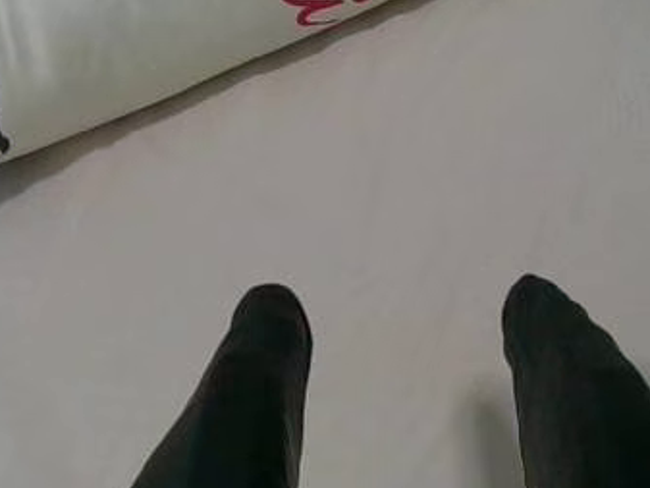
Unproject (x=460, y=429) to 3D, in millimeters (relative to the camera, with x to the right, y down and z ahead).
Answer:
(36, 49, 209)

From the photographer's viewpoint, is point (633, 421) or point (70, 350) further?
point (70, 350)

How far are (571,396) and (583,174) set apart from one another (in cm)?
15.5

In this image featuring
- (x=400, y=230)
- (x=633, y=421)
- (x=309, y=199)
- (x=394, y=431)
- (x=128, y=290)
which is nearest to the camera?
(x=633, y=421)

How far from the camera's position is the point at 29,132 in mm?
353

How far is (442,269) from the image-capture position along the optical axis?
235mm

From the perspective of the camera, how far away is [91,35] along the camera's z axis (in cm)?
30.8

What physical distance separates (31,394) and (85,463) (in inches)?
2.07

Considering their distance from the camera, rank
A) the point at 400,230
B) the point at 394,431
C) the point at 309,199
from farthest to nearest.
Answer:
the point at 309,199, the point at 400,230, the point at 394,431

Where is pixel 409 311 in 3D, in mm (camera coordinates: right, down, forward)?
(25, 20, 235)

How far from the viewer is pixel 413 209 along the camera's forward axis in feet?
0.82

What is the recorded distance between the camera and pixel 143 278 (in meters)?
0.31

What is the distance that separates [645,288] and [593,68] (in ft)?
0.24

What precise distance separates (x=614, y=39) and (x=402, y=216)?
8.4 centimetres

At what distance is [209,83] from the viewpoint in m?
0.34

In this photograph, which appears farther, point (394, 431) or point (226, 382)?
point (394, 431)

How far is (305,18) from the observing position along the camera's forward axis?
29.4 cm

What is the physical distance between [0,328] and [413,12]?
8.91 inches

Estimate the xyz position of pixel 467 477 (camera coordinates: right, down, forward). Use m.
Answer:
(0.037, 0.060, 0.203)

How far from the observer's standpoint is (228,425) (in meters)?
0.08

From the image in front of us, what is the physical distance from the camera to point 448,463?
0.678ft

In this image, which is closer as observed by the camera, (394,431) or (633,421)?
(633,421)

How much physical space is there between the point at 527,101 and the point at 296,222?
0.293ft
